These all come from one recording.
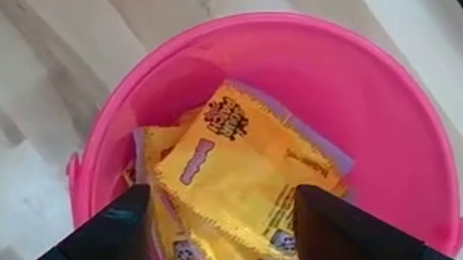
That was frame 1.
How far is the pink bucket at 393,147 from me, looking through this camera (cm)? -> I'd estimate 21.9 cm.
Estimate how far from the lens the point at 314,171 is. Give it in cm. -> About 25.5 cm from the camera.
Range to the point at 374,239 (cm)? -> Around 8.0 cm.
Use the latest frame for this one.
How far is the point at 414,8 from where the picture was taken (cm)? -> I'd say 32.5 cm.
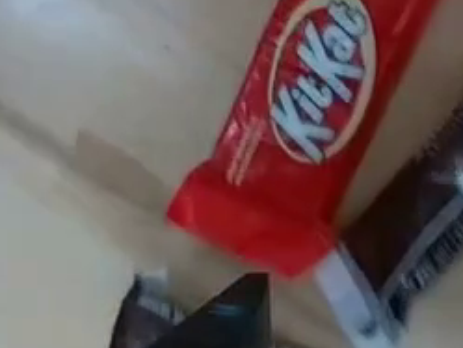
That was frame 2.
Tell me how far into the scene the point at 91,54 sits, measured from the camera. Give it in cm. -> The point at 91,54 sits about 15.9 cm away.
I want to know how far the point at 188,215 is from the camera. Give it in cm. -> About 14.3 cm from the camera.
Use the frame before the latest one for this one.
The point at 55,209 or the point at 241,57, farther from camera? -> The point at 55,209 sits farther back.
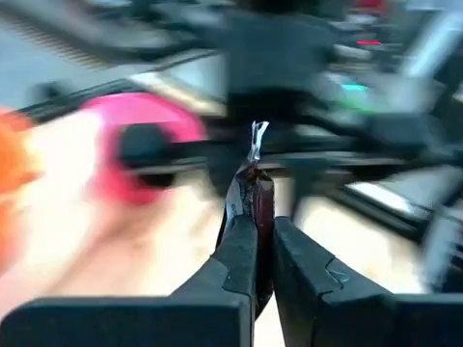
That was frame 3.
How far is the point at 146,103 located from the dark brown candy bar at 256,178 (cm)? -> 42.7 cm or so.
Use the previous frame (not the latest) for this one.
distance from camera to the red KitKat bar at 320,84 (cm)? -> Looks like 12.8 cm.
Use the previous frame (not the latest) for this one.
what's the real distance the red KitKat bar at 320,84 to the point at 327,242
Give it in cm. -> Estimated: 3.5 cm.
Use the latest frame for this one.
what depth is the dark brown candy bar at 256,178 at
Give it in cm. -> The dark brown candy bar at 256,178 sits about 11.0 cm away.
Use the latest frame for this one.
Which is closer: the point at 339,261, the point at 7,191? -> Pretty sure it's the point at 339,261.
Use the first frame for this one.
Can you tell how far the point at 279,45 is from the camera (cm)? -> Estimated at 20.5 cm.
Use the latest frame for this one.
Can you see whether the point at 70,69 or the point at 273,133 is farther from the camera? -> I think the point at 70,69.
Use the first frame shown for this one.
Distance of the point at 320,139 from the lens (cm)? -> I'd estimate 26.0 cm.
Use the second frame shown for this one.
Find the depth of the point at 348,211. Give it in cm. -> It's roughly 13.5 cm from the lens.
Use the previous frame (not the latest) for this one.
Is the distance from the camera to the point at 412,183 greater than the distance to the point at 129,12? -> no
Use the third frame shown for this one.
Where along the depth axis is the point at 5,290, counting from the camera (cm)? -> Approximately 31.6 cm.
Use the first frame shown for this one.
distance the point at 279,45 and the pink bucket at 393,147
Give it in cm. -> About 6.7 cm, straight-line.
